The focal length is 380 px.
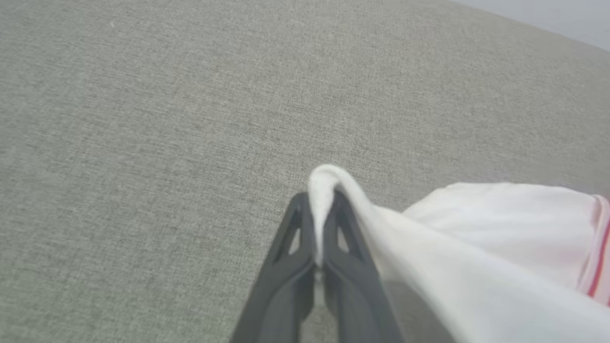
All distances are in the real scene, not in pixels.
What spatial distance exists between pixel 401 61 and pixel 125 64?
0.614 feet

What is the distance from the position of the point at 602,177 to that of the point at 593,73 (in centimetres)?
16.9

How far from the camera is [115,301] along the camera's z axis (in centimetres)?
15.1

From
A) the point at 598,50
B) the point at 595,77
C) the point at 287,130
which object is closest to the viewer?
the point at 287,130

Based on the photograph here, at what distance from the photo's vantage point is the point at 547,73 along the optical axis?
1.041 feet

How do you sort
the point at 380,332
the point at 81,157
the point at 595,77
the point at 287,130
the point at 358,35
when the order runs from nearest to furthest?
the point at 380,332 → the point at 81,157 → the point at 287,130 → the point at 358,35 → the point at 595,77

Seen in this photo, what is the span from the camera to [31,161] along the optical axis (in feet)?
0.60

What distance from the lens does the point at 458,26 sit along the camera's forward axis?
1.169 feet

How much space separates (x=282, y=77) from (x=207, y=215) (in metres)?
0.11

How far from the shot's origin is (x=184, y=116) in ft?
0.70

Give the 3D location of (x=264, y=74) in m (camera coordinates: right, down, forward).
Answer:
(-0.025, -0.062, 0.245)

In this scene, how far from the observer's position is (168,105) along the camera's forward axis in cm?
21.5

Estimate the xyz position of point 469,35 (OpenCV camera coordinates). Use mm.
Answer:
(153, -127, 343)

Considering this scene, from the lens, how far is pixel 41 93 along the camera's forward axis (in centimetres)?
20.9

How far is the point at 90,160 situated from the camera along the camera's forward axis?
0.19m

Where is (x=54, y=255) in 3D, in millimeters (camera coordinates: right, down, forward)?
(-100, 34, 158)

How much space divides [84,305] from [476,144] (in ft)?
0.72

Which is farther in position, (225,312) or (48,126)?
(48,126)

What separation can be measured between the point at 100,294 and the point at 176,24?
19.0 cm

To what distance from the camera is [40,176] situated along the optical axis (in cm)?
17.8

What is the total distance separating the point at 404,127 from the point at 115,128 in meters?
0.16

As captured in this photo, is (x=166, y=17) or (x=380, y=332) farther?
(x=166, y=17)

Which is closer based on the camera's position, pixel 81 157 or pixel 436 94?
pixel 81 157
